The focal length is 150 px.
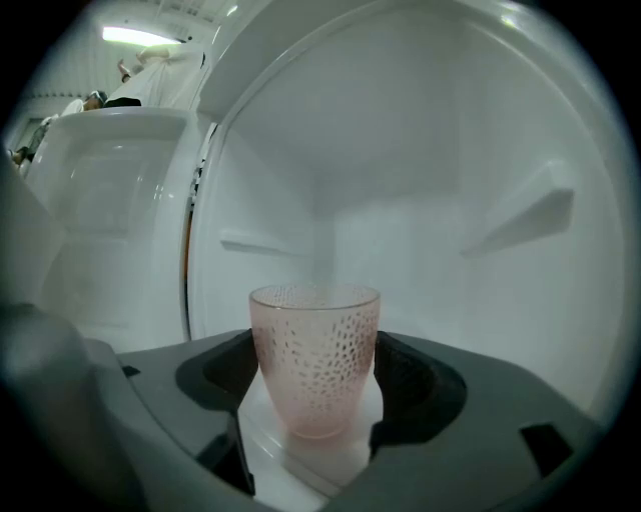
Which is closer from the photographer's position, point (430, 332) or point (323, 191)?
point (430, 332)

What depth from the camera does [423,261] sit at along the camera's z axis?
14.2 centimetres

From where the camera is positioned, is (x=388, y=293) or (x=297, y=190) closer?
(x=388, y=293)

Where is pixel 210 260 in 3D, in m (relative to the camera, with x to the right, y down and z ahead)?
(-0.106, 0.001, 0.130)

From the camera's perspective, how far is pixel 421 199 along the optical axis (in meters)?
0.14

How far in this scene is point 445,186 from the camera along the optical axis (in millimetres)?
126

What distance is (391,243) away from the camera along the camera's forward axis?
0.539 feet

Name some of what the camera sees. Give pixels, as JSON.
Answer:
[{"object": "white fridge shelf", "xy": [331, 460]}]

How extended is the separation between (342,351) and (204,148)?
225 mm

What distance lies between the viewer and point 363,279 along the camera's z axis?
0.600ft

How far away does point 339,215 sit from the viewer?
0.682ft

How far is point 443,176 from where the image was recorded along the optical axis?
0.413 ft

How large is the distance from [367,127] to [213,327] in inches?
11.63

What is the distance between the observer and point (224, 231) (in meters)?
0.14

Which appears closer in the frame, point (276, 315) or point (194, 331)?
point (276, 315)

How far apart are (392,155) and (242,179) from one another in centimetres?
18.6

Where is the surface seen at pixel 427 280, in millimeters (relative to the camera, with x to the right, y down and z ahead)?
(113, 22, 138)

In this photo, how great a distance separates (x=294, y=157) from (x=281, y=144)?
0.03 meters
